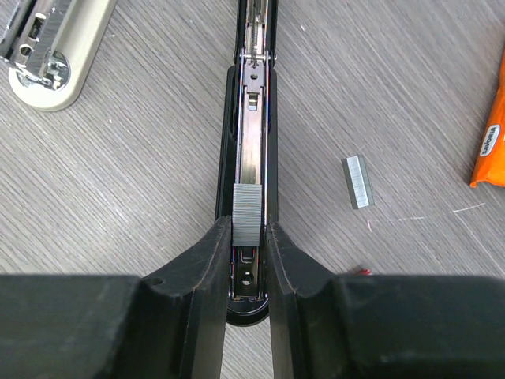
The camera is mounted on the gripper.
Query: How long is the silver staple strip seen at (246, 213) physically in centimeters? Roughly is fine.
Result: 3 cm
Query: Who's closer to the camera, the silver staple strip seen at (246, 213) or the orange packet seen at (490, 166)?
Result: The silver staple strip
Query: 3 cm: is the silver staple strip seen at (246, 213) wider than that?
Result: No
